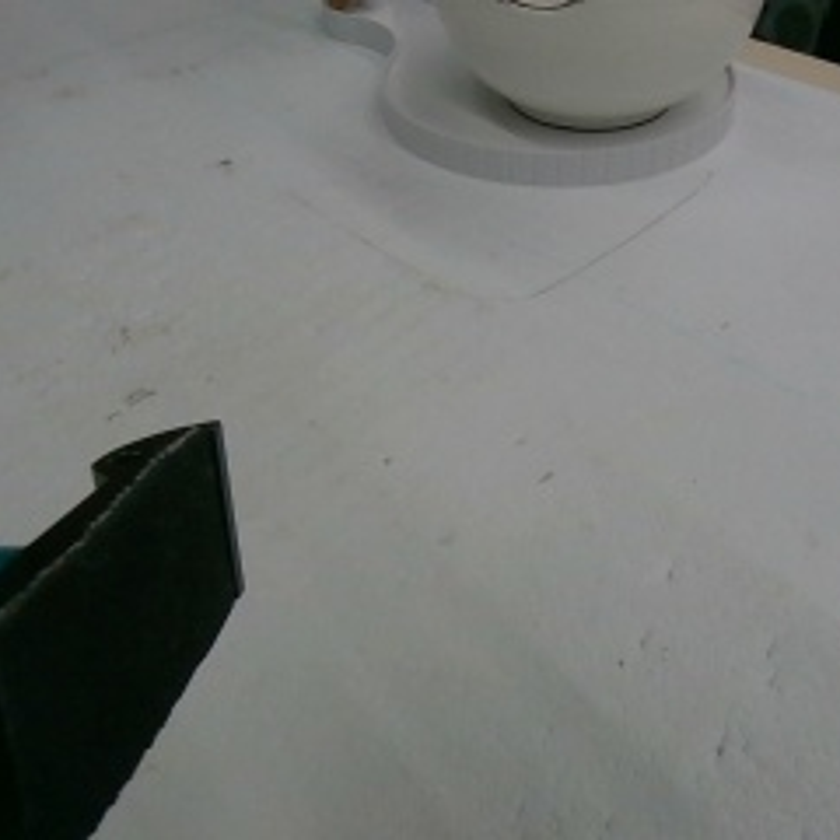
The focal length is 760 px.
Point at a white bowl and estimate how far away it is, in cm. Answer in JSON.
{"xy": [593, 61], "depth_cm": 27.3}
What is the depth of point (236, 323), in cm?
25.3
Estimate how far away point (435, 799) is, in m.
0.150
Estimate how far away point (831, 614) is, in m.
0.177
